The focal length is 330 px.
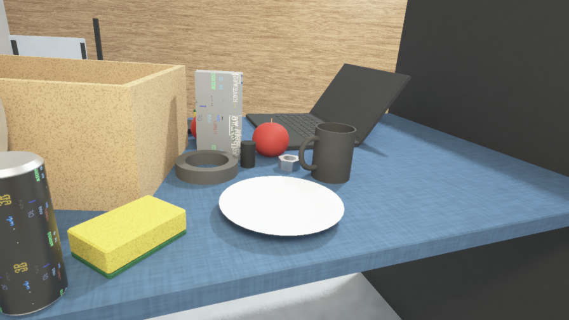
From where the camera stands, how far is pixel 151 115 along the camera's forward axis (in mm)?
485

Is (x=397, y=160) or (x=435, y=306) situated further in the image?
(x=435, y=306)

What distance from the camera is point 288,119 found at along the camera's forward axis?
97.6cm

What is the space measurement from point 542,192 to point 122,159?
0.711 metres

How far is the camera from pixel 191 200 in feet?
1.635

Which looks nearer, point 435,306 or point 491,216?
point 491,216

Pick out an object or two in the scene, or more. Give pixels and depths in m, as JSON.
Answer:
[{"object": "box", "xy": [219, 110], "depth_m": 0.629}, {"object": "mug", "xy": [330, 152], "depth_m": 0.572}, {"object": "cylinder", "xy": [247, 153], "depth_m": 0.622}]

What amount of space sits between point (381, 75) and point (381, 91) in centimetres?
6.2

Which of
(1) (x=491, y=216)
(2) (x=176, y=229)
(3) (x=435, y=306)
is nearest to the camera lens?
(2) (x=176, y=229)

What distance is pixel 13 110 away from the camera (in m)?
0.403

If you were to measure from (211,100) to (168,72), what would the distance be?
0.298 feet

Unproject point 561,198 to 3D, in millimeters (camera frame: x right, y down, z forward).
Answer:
(494, 69, 596)

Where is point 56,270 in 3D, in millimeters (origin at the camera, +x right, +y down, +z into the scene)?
(-201, 97, 295)

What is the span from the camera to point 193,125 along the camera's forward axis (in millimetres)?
729

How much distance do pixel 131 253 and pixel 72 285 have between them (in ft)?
0.191

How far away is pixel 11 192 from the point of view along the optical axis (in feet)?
0.820

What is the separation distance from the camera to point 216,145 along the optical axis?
652 mm

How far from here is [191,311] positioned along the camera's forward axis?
121.0cm
